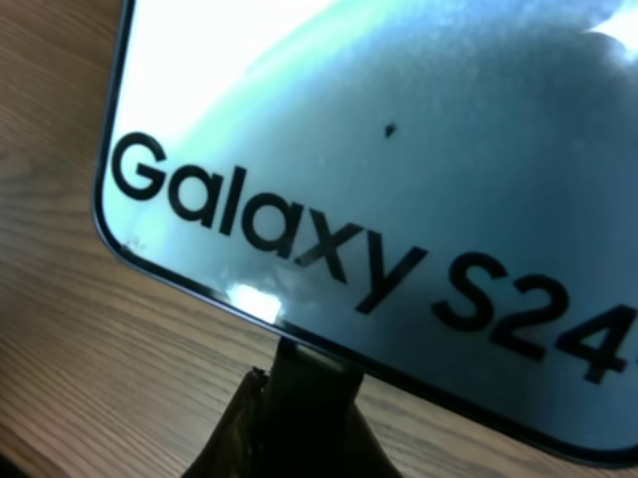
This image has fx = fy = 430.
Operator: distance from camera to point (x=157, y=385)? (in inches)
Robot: Roughly 11.0 inches.
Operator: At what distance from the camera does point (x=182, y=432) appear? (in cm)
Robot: Around 27.7 centimeters.
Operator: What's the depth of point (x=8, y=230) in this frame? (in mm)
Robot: That's 303 millimeters.
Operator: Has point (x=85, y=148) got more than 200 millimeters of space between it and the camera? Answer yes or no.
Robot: Yes
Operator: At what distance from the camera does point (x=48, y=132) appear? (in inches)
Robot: It's roughly 11.5 inches from the lens.
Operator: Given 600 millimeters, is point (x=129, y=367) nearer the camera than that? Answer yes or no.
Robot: Yes
